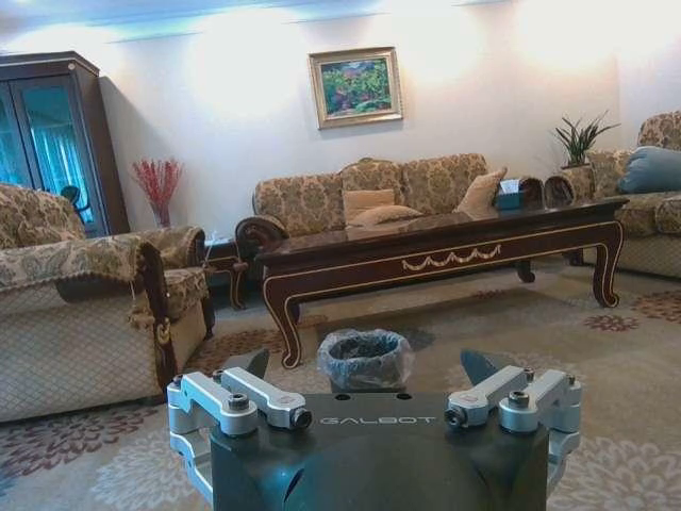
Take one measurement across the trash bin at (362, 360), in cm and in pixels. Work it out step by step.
Real size ≈ 27.3 cm
Opposite edges: (317, 360), (413, 360)
Size in pixels = 413 - 317 = 96 px
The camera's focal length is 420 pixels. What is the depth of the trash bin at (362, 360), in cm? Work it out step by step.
Depth = focal length · real size / size in pixels = 420 · 27.3 / 96 = 119.4 cm
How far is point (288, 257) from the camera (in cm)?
174.2
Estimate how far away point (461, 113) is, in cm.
395.5
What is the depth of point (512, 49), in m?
3.941
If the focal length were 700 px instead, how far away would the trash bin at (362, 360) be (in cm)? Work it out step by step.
Depth = focal length · real size / size in pixels = 700 · 27.3 / 96 = 199.1 cm
